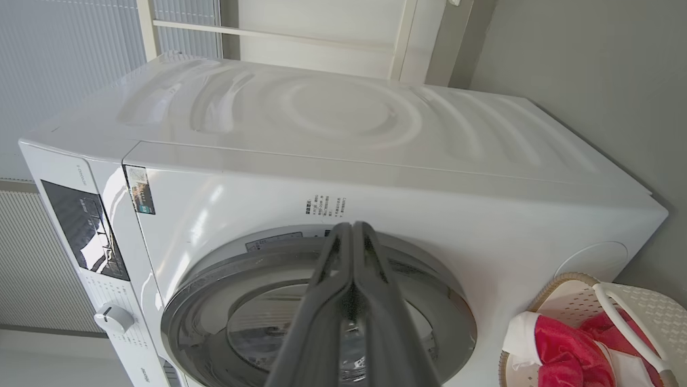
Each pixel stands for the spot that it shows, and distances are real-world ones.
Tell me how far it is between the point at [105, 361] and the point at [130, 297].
199.4 cm

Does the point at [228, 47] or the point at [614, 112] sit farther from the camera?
the point at [228, 47]

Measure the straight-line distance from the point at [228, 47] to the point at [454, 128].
99.1 cm

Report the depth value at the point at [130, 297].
52.1 cm

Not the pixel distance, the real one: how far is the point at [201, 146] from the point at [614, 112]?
64.8 cm

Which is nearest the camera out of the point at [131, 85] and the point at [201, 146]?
the point at [201, 146]

